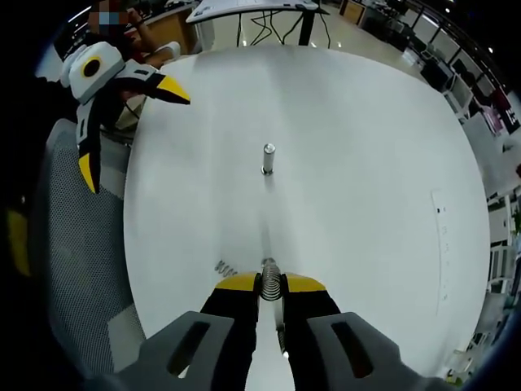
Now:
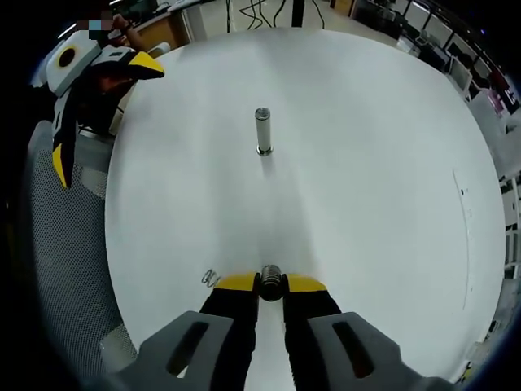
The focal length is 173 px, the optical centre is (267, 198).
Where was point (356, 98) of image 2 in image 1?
[350, 124]
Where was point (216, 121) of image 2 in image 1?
[227, 140]
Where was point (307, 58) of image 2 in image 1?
[310, 80]
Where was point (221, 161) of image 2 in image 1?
[231, 177]
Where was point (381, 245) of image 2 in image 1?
[358, 252]
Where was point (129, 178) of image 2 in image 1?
[145, 183]
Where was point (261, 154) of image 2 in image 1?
[265, 174]
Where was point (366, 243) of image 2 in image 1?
[345, 250]
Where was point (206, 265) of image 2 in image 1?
[215, 259]
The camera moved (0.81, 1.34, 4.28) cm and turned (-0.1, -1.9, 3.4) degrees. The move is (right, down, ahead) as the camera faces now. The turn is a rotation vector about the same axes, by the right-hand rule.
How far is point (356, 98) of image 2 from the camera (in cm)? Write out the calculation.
Same point in image 1: (350, 124)
Lens distortion: too large to triangulate
Estimated depth ~ 19.8 cm
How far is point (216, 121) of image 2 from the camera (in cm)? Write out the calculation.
Same point in image 1: (227, 140)
Lens distortion: too large to triangulate
Estimated depth ~ 18.7 cm
